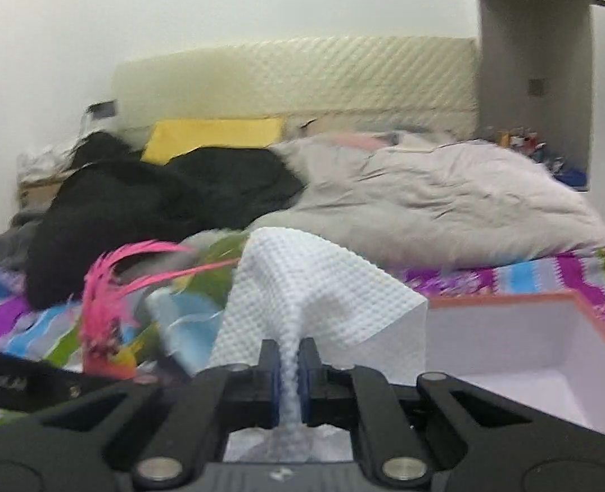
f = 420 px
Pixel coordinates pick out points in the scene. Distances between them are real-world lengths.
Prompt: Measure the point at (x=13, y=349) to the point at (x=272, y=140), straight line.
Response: about 1.42 meters

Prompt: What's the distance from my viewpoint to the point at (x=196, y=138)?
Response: about 1.80 meters

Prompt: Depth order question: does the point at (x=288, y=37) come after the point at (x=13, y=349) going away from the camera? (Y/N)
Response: Y

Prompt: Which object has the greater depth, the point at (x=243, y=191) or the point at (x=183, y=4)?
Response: the point at (x=183, y=4)

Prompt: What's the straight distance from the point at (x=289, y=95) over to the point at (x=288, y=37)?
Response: about 0.30 meters

